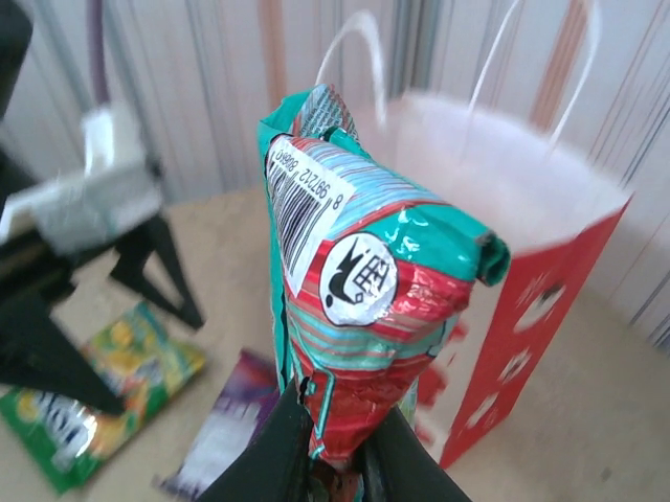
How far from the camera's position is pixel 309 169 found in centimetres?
8.7

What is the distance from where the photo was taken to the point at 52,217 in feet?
0.580

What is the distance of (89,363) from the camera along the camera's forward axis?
208mm

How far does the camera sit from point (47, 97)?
1.930 ft

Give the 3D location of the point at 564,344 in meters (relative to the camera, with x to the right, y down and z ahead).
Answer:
(0.270, 0.112, 0.475)

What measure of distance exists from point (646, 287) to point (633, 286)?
1.4 centimetres

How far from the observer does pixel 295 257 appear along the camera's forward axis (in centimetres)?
7.8

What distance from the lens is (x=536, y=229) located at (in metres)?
0.328

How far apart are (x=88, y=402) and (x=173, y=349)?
24.2cm

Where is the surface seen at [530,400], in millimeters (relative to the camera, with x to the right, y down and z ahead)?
(205, 157, 425)

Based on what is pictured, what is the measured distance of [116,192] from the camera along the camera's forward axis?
0.185 meters

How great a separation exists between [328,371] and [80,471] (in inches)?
16.15

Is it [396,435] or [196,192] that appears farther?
[196,192]

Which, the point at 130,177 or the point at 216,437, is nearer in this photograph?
the point at 130,177

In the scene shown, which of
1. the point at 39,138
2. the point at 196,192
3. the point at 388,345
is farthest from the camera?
the point at 196,192

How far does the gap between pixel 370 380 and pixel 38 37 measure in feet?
2.263

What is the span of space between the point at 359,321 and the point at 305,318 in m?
0.013

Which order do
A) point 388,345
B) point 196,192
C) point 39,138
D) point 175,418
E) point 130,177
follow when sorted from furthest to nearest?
point 196,192 > point 39,138 > point 175,418 > point 130,177 > point 388,345

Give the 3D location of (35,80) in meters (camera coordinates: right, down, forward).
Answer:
(-0.415, -0.235, 0.570)

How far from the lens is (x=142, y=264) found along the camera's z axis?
0.911 feet

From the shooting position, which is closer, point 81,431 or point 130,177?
point 130,177

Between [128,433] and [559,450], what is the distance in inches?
16.11

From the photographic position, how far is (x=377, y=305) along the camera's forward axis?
6.2 cm
